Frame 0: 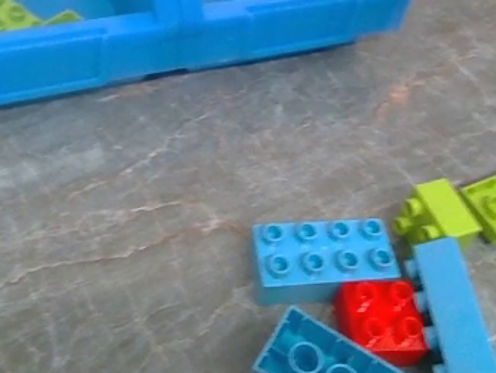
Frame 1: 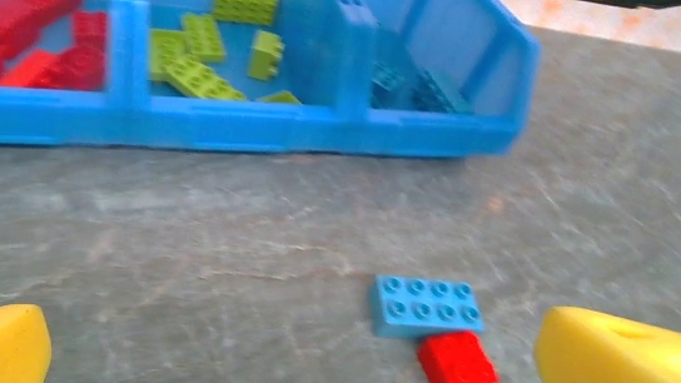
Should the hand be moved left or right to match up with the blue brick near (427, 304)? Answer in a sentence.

I'm going with right.

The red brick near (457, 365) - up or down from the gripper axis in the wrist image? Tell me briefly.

Down, in its own frame.

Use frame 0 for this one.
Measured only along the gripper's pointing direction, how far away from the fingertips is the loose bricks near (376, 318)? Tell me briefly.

About 0.12 metres along the axis.

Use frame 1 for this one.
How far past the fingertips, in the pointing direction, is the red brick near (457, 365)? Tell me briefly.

0.12 metres forward.

